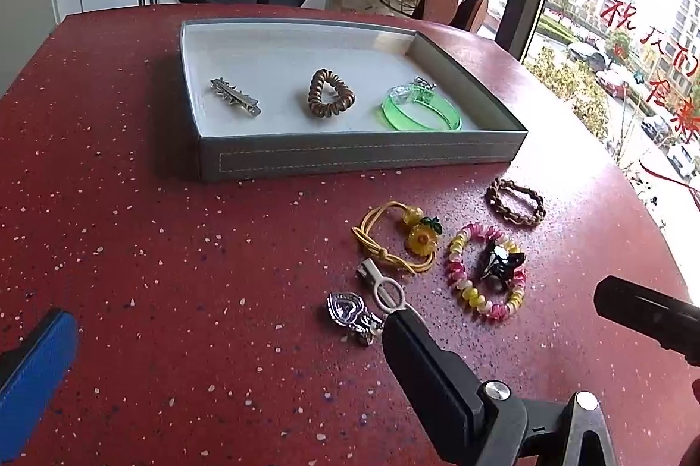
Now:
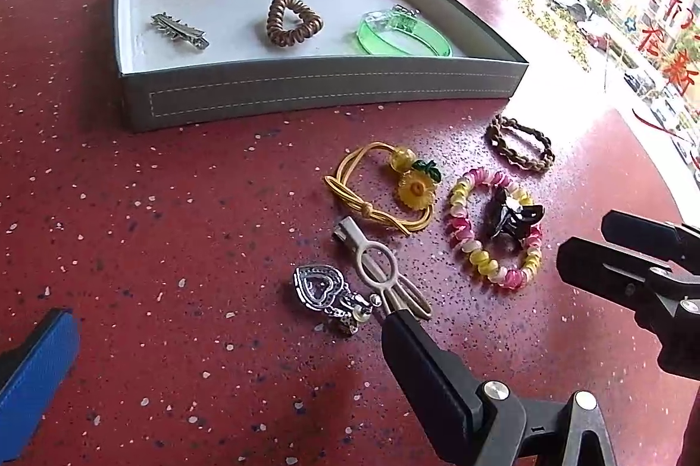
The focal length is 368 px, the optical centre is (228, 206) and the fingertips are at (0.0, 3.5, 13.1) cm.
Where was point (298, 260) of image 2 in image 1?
[330, 289]
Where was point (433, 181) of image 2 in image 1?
[436, 233]
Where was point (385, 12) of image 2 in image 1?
[407, 86]
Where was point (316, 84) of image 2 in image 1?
[348, 153]
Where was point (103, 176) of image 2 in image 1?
[178, 216]
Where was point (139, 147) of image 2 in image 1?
[207, 195]
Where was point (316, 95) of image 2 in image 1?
[347, 162]
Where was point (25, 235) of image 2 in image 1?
[111, 257]
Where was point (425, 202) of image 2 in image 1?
[429, 249]
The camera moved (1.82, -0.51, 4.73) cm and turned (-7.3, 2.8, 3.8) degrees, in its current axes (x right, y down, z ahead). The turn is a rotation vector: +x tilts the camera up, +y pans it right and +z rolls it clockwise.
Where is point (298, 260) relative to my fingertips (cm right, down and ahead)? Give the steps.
In image 1: (330, 289)
Lens distortion: too large to triangulate
Estimated depth ~ 14.5 cm
Right of the camera = (x - centre x) * depth / focal length = (298 - 228) * 14.5 / 368 = 2.8 cm
Down from the camera = (y - centre y) * depth / focal length = (260 - 206) * 14.5 / 368 = 2.1 cm
From the fingertips = (right, down, depth) - fingertips = (2.8, 2.1, 14.5) - (0.0, 3.5, 13.1) = (2.8, -1.4, 1.4) cm
Between the fingers? no
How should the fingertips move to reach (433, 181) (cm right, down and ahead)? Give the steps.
In image 1: (436, 233)
Lens distortion: too large to triangulate
Estimated depth ~ 15.5 cm
Right of the camera ~ 9.7 cm
Down from the camera ~ -1.2 cm
From the fingertips = (right, down, depth) - fingertips = (9.7, -1.2, 15.5) - (0.0, 3.5, 13.1) = (9.7, -4.7, 2.4) cm
Between the fingers? no
